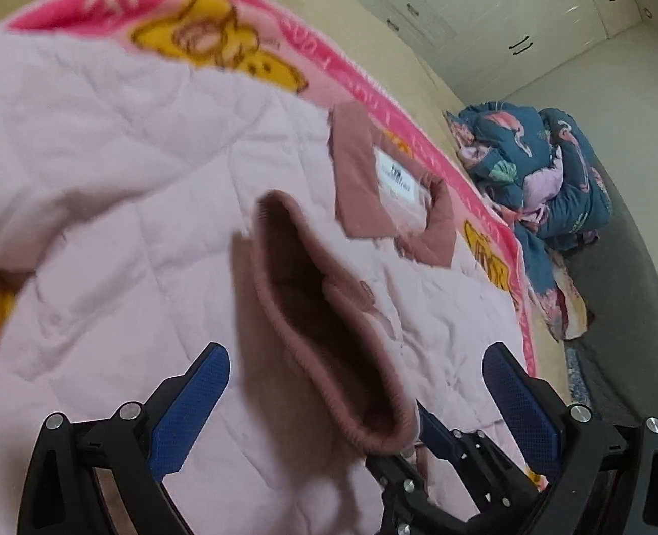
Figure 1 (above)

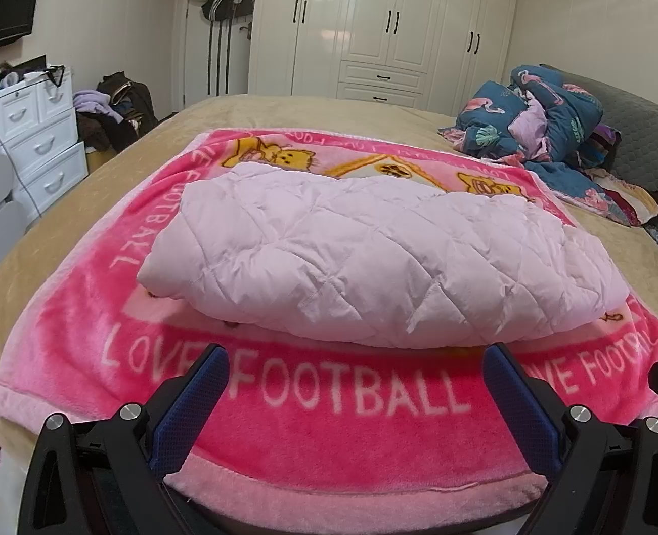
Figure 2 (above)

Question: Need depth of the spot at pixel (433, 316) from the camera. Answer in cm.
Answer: 26.8 cm or so.

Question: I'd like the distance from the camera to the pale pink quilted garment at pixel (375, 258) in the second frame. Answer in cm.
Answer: Approximately 26.8 cm.

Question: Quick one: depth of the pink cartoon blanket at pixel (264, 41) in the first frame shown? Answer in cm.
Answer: Somewhere near 33.8 cm.

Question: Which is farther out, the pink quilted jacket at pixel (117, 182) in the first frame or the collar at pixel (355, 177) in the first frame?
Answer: the collar

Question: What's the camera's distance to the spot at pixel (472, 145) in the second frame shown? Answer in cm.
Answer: It's 96.9 cm away.

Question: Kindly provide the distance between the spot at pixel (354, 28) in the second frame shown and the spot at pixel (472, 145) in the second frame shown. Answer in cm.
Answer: Close to 197.0 cm.

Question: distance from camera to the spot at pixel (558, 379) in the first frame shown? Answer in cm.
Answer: I'd estimate 78.0 cm.

